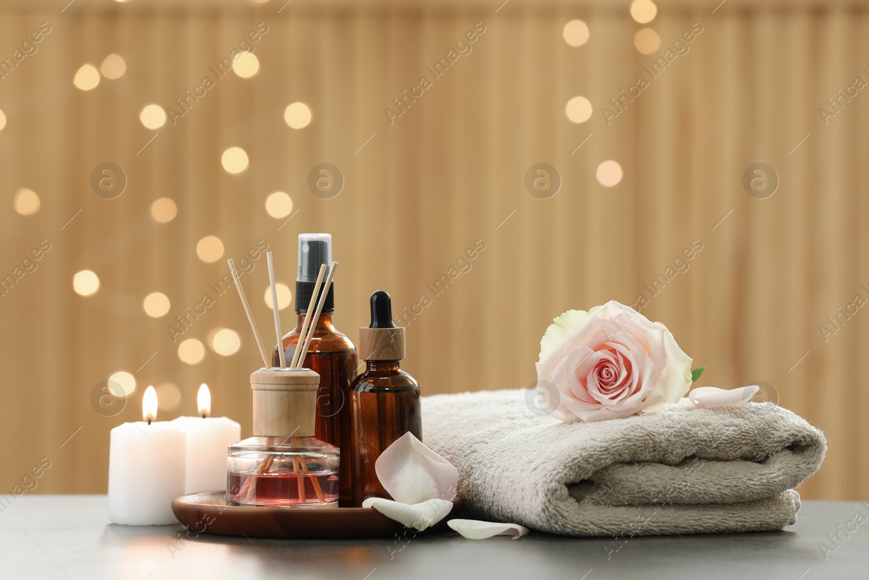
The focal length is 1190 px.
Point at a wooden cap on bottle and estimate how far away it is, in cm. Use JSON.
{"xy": [284, 401], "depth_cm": 60.6}
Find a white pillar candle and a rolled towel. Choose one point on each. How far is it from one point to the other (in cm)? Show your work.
White pillar candle: at (145, 469), depth ≈ 66.4 cm
Rolled towel: at (624, 465), depth ≈ 60.9 cm
Gap in the image plane ≈ 25.8 cm
Depth gap = 66.4 - 60.9 = 5.5 cm
Distance = √(gap in the image plane² + depth gap²) = √(25.8² + 5.5²) = 26.4 cm
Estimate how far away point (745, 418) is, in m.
0.629
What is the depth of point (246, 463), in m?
0.614
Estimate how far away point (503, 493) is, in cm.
63.1
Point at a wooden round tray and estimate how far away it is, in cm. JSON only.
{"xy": [287, 520], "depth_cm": 59.3}
